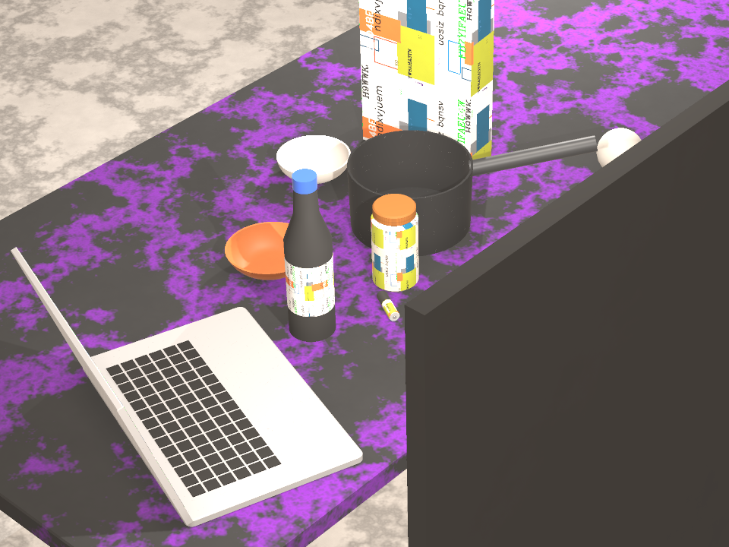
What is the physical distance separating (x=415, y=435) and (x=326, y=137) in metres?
1.233

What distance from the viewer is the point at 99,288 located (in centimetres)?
237.4

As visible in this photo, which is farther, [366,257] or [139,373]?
[366,257]

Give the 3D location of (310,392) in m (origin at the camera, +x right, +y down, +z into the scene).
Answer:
(-0.065, 0.143, 2.174)

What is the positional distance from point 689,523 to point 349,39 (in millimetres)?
1247

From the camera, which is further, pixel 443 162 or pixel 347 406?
pixel 443 162

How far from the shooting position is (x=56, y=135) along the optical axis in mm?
4012

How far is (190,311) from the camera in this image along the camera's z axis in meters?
2.328

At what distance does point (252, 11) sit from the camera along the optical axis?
445.9 cm

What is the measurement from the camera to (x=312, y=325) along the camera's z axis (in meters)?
2.256

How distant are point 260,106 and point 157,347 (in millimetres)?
604

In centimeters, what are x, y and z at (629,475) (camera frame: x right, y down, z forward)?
(25.4, 19.3, 172.6)

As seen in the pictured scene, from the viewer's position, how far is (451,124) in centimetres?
253.3

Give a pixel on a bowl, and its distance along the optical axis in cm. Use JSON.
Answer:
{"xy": [258, 251], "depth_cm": 242.4}

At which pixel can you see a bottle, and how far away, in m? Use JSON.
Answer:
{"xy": [309, 264], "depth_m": 2.200}

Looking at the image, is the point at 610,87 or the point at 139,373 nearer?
the point at 139,373

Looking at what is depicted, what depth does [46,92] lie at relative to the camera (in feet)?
13.667

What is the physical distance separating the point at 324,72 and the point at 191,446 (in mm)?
892

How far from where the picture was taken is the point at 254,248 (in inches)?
95.47
